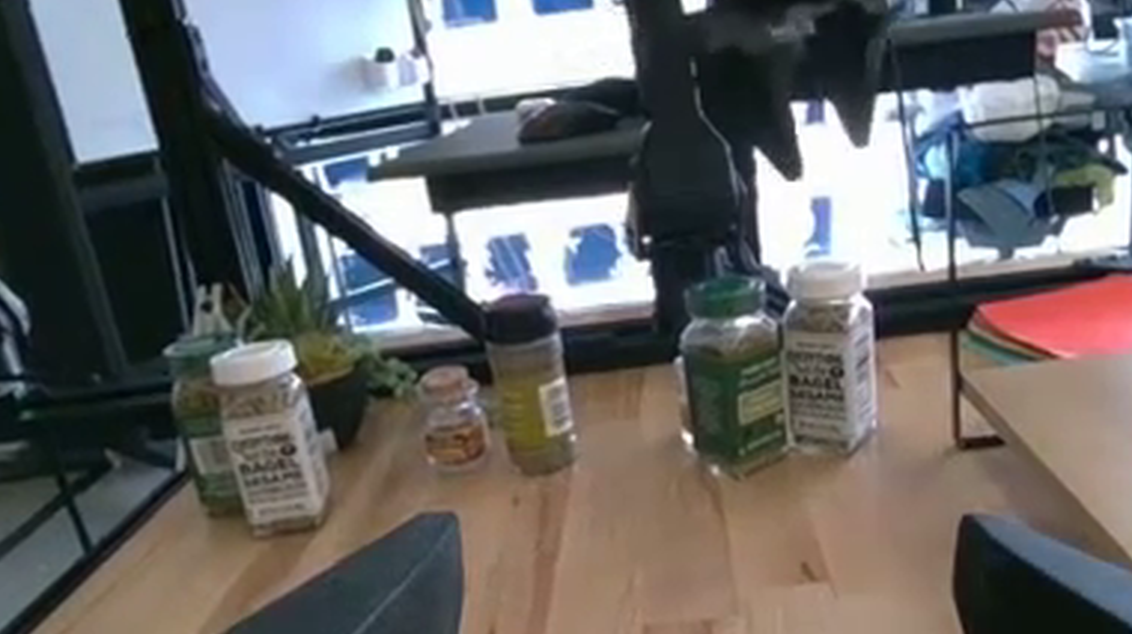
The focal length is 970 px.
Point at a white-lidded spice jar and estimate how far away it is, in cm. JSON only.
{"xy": [269, 433], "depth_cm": 54.9}
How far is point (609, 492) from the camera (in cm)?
56.1
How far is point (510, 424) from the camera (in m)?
0.592
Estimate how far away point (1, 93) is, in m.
2.405
